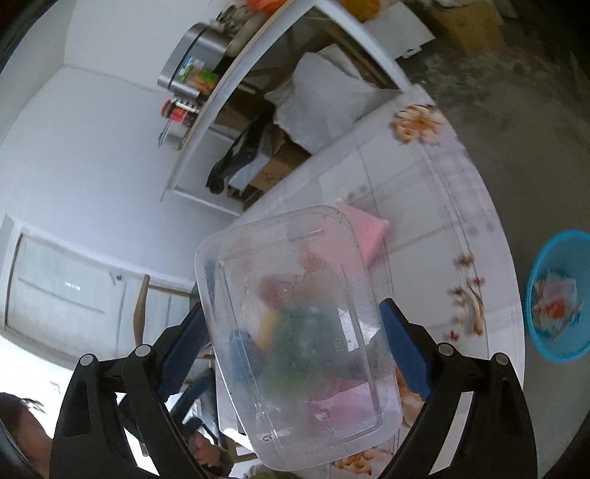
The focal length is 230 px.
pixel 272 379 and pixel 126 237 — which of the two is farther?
pixel 126 237

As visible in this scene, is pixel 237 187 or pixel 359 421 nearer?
pixel 359 421

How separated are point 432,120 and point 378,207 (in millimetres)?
163

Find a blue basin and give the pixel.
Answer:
(560, 294)

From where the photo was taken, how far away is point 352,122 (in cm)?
107.7

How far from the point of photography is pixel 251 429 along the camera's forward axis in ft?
0.250

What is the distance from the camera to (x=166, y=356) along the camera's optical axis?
0.067 meters

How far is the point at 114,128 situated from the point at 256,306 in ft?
7.097

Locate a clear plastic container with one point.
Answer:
(295, 331)

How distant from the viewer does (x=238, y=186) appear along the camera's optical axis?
120.4 centimetres

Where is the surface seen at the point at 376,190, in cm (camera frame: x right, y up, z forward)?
(11.9, 7.5, 30.1)

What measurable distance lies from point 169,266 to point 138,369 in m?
1.663

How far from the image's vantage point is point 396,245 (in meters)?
0.255

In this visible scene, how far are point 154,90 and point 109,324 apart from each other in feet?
7.196

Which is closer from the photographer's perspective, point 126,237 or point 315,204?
point 315,204

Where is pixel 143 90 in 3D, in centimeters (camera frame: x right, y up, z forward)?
(-147.9, 152.4, 149.3)

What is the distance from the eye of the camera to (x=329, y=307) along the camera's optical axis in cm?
8.9

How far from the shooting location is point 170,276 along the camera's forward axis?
1.469 meters

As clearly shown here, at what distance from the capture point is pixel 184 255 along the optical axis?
5.148 feet
